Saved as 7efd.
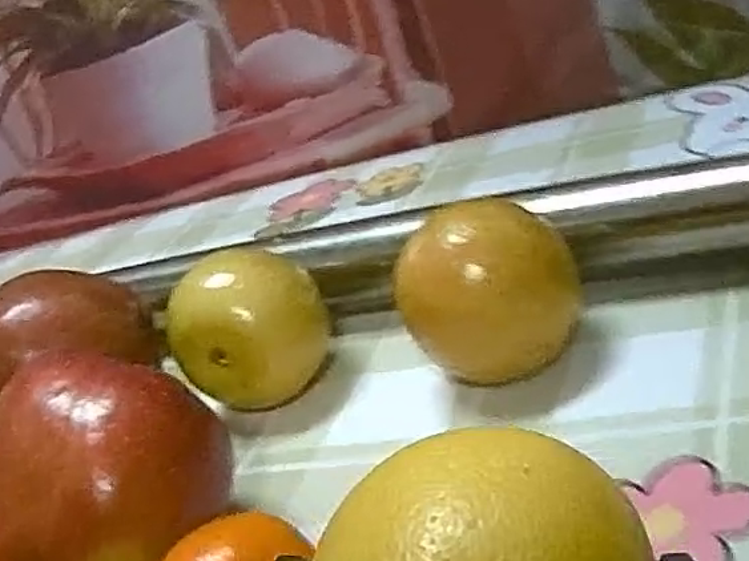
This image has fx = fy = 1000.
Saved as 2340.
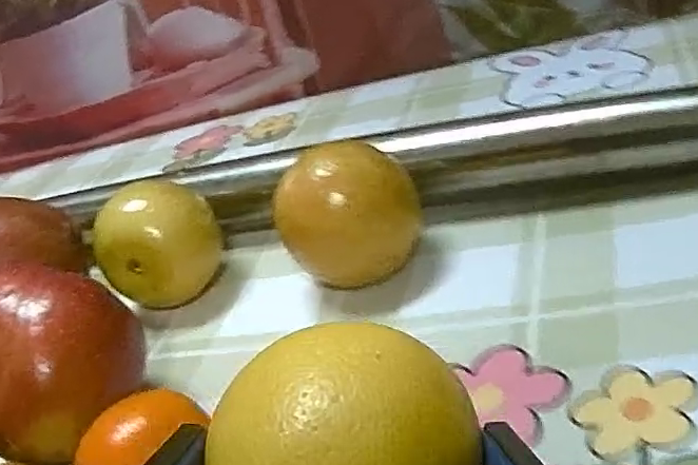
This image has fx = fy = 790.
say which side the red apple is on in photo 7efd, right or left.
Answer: left
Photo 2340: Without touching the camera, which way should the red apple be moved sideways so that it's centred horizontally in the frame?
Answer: right
